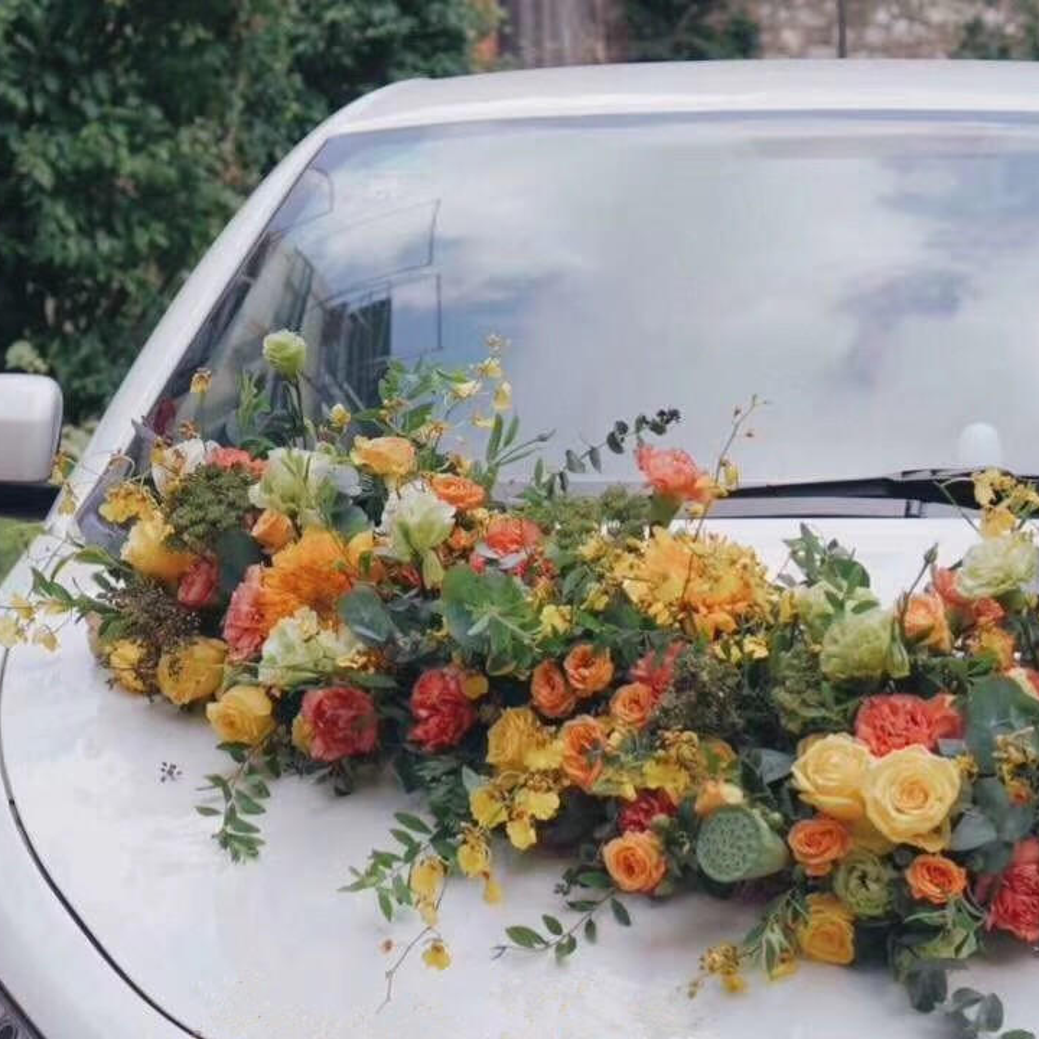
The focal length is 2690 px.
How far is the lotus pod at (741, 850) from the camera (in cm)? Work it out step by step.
Opposite edges: (693, 848), (788, 848)
Physical size ≈ 7.9 cm
Size in pixels = 788 − 693 = 95 px
Depth = focal length × physical size / size in pixels = 2690 × 7.9 / 95 = 223.7 cm
